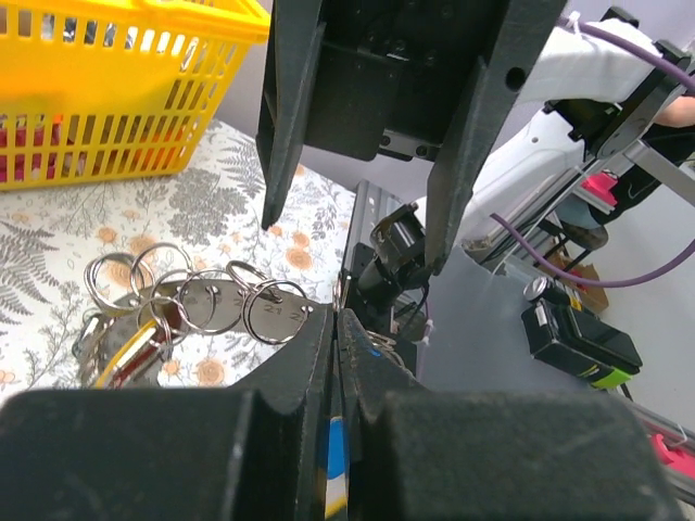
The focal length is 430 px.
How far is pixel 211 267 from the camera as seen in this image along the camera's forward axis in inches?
20.23

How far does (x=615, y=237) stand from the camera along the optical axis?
8.840 ft

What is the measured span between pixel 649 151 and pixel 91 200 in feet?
2.695

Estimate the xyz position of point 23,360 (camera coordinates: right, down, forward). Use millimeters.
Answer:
(-265, 81, 353)

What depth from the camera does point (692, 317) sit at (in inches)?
79.22

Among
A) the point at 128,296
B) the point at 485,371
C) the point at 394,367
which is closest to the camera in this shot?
the point at 394,367

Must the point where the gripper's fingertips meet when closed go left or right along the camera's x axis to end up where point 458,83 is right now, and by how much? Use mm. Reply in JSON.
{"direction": "right", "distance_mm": 55}

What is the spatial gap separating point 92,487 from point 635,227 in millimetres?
3145

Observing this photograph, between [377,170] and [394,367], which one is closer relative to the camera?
[394,367]

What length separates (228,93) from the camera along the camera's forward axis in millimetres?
732

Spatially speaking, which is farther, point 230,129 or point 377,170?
point 377,170

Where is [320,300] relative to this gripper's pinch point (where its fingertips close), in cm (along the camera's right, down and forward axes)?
(-2.3, 2.9, 41.8)

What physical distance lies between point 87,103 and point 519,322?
2.392 feet

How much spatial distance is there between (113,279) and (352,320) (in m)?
0.395

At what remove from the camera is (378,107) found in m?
0.198

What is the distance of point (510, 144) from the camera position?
490 mm

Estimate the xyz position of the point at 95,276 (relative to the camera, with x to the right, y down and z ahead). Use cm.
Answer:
(-24.8, 1.2, 42.9)

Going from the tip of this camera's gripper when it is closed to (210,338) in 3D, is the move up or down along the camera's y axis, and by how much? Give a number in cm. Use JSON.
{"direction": "down", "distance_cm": 6.0}

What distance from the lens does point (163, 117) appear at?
0.483 m

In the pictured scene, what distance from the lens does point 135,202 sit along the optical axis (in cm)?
52.1

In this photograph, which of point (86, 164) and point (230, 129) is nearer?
point (86, 164)

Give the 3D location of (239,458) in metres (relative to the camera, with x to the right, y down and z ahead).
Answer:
(-0.008, 0.015, 0.032)

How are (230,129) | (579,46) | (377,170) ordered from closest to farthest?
(579,46) < (230,129) < (377,170)

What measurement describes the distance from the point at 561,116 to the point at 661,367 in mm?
2137

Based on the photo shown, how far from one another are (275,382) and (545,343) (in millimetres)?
730

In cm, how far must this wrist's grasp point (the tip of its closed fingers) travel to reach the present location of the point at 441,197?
6.5

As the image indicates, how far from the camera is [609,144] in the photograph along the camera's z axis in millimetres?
458
